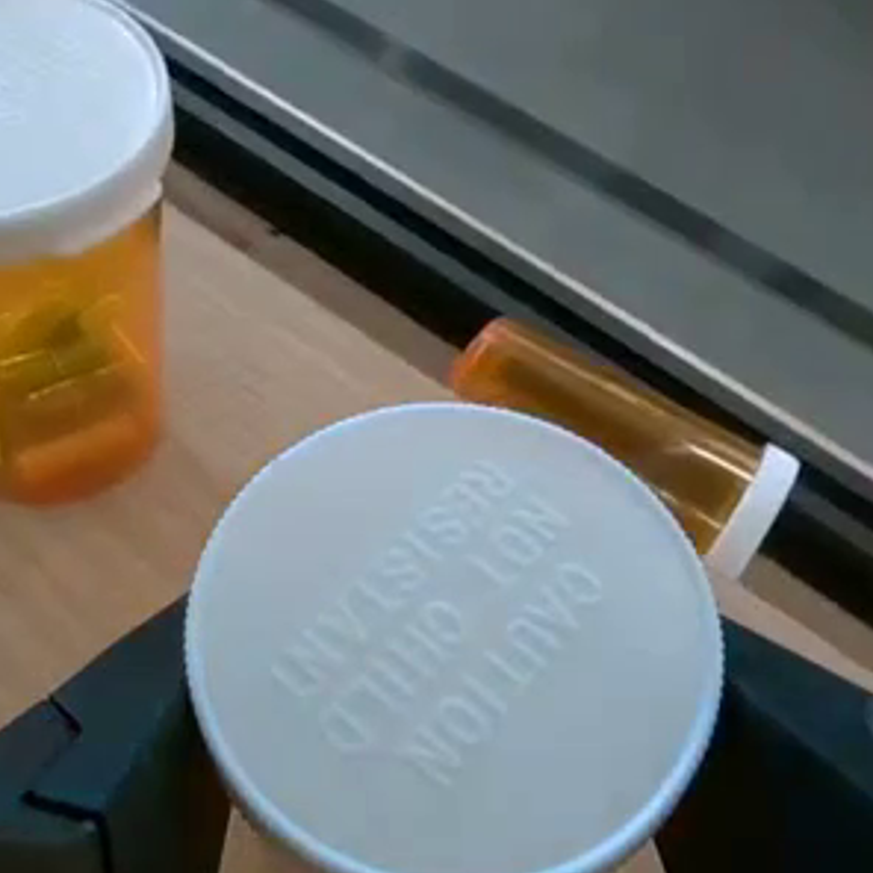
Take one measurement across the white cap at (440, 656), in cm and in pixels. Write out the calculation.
True size ~ 4.3 cm
Edge pixels: (187, 656), (721, 656)
Size in pixels = 721 - 187 = 534 px
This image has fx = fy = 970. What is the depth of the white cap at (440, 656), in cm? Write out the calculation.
Distance = focal length * true size / size in pixels = 970 * 4.3 / 534 = 7.8 cm
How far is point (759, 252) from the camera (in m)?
1.53
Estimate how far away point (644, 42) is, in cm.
179.4
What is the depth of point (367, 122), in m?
1.57
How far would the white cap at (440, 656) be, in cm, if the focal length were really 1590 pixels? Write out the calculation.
Distance = focal length * true size / size in pixels = 1590 * 4.3 / 534 = 12.8 cm
